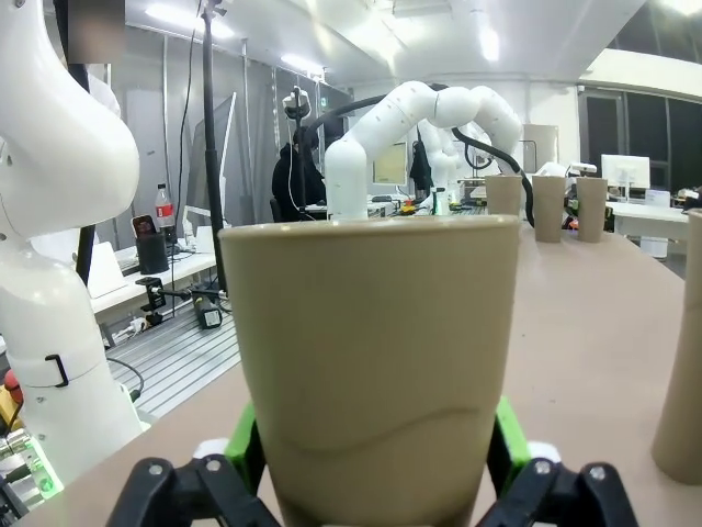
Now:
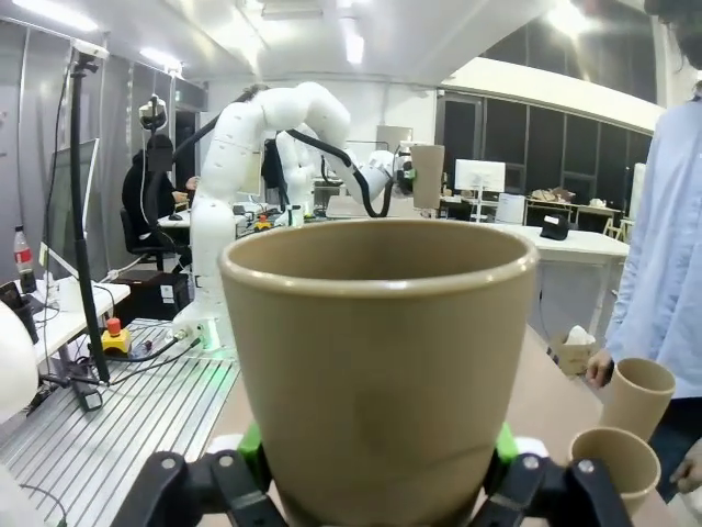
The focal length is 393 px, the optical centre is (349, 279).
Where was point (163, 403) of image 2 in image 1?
hidden
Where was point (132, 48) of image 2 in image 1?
[273, 55]
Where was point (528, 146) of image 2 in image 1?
[671, 142]
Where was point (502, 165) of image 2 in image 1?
[647, 159]
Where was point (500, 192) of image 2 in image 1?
[646, 189]
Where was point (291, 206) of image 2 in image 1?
[435, 189]
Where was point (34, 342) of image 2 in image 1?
[163, 270]
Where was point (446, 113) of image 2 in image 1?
[588, 110]
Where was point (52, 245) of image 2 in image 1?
[194, 202]
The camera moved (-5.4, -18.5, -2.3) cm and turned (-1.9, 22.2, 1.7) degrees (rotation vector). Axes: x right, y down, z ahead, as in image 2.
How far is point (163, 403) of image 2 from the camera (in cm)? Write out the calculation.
In image 1: hidden, so can't triangulate
Depth by eye ≈ 76.4 cm
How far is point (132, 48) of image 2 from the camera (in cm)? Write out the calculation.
In image 1: (273, 55)
Lens distortion: too large to triangulate
Depth by eye ≈ 337.6 cm
